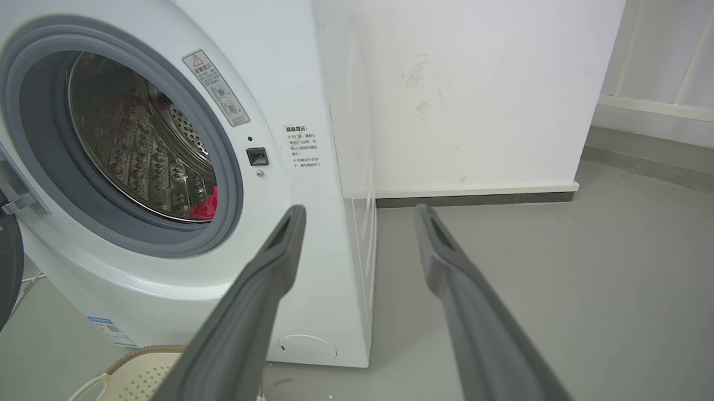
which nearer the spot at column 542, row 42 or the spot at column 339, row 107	the spot at column 339, row 107
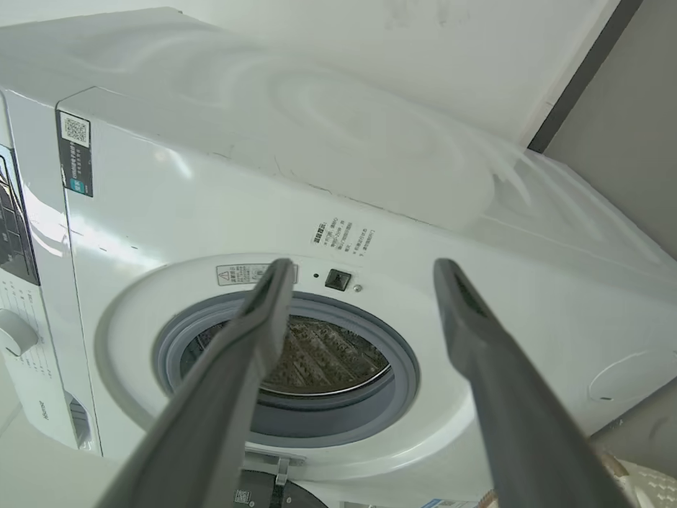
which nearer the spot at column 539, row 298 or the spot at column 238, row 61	the spot at column 539, row 298
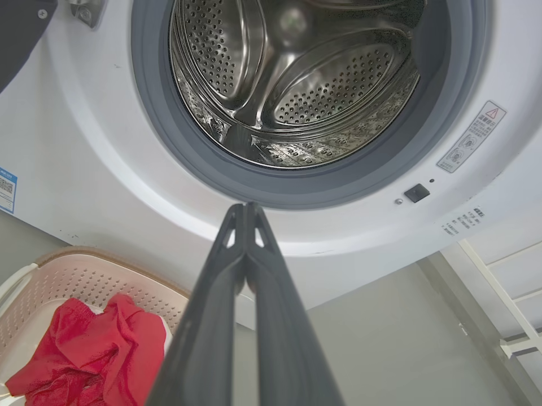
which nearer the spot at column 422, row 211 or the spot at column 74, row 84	the spot at column 74, row 84
